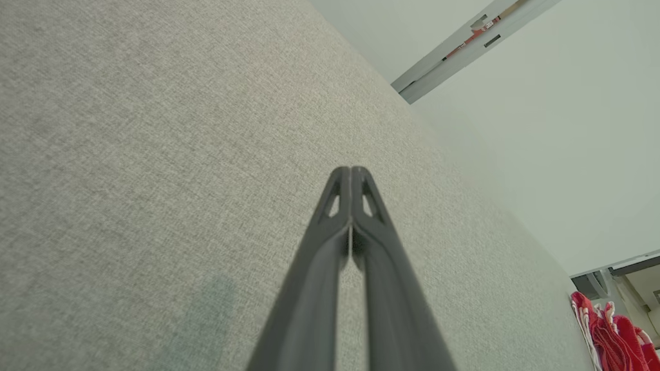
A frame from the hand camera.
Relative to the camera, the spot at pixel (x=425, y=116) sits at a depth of 77 centimeters.
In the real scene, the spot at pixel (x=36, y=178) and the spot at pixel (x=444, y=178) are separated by 36 centimeters, point to point.
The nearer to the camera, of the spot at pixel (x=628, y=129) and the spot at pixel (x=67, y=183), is the spot at pixel (x=67, y=183).
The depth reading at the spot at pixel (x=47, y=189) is 12 centimeters.
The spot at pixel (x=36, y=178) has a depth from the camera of 12 centimeters.
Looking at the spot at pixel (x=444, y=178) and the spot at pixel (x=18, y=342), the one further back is the spot at pixel (x=444, y=178).
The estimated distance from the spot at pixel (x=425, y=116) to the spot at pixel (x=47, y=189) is 76 centimeters.
